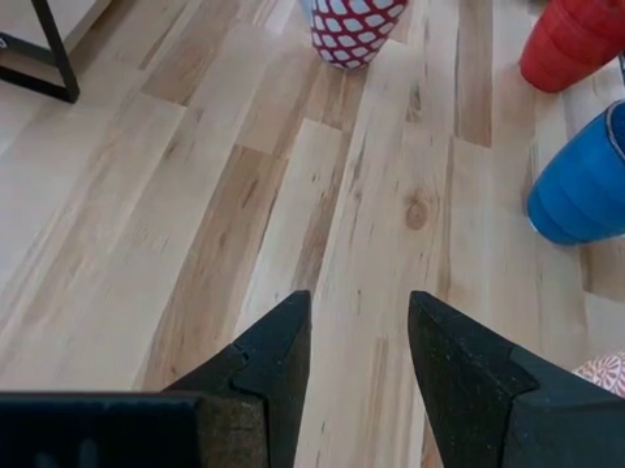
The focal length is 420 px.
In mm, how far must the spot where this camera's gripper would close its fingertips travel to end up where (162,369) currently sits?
178

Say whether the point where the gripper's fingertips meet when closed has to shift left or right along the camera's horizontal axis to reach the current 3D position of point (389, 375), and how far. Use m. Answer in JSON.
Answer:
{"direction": "right", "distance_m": 0.037}

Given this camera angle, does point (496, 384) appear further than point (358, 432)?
No

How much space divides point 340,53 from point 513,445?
1.222 ft

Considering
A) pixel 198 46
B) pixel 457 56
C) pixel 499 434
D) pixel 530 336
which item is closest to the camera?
pixel 499 434

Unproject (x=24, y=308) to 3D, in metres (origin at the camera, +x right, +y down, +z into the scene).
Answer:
(-0.163, 0.043, 0.243)

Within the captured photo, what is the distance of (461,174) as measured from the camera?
0.370m

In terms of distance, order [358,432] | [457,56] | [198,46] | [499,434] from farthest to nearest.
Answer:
[457,56] → [198,46] → [358,432] → [499,434]

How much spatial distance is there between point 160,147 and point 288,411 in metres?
0.277

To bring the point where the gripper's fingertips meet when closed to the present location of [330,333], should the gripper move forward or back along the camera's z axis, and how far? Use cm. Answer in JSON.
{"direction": "forward", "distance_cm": 16.8}

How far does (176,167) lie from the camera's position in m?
0.307

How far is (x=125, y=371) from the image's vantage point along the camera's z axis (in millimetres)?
240

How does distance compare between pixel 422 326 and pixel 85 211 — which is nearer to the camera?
pixel 422 326

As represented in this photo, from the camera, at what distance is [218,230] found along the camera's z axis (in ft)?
0.958

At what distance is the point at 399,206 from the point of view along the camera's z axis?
0.338m

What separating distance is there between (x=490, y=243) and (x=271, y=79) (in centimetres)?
23.2

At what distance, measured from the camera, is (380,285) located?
0.302 metres

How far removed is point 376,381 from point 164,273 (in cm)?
15.2

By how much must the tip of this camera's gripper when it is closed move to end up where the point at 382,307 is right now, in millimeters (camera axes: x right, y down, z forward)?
(35, 32, 185)

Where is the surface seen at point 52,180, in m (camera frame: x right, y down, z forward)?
(-0.170, -0.035, 0.281)

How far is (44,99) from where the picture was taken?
30.7 centimetres

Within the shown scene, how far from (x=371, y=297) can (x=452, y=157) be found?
16.3cm

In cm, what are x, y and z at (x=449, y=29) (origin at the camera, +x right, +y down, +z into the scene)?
(15.4, -23.0, 46.6)

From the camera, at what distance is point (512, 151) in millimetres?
400

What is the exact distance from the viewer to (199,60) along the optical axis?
0.358m

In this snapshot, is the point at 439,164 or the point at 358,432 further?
the point at 439,164

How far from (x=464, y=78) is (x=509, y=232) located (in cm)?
17.9
